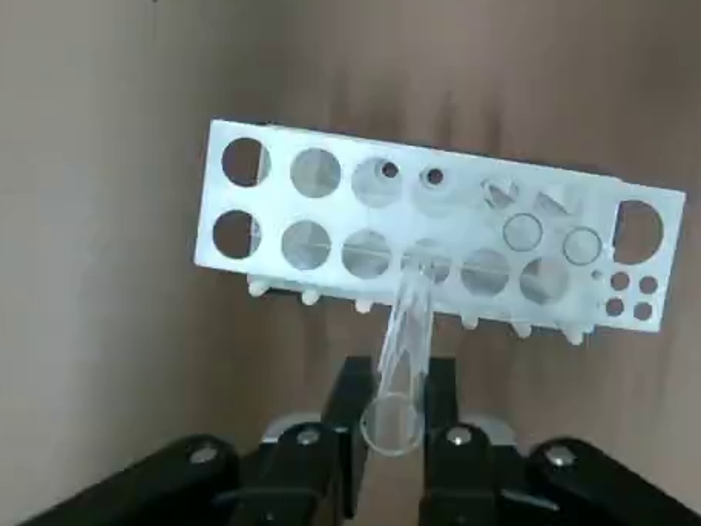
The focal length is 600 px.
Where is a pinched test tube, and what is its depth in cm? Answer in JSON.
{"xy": [404, 344], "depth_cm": 16.3}
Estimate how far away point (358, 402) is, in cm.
13.1
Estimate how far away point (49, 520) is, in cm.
8.7
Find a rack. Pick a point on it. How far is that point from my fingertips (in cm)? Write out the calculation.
Where the fingertips would meet: at (402, 390), depth ≈ 15.6 cm
Rack: at (290, 226), depth ≈ 27.5 cm
Ahead = object depth - fingertip depth = 27.5 - 15.6 = 11.9 cm
Right of the fingertips ≈ -5.8 cm
Down from the fingertips ≈ -3.7 cm
Total distance = √(ahead² + right² + down²) = √(11.9² + (-5.8)² + (-3.7)²) = 13.7 cm
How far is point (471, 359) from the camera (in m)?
0.38
